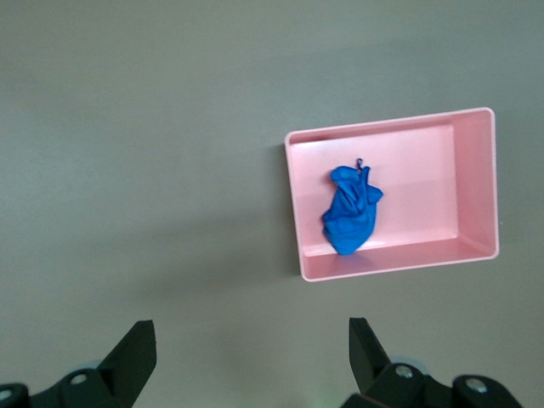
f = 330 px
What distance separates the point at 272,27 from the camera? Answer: Roughly 57.0 cm
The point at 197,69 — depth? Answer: Roughly 58.0 cm
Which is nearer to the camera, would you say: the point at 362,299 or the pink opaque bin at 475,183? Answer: The pink opaque bin at 475,183
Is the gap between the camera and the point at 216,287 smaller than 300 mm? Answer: No
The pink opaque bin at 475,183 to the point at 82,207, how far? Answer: Roughly 71.0 cm
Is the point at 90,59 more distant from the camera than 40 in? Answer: No
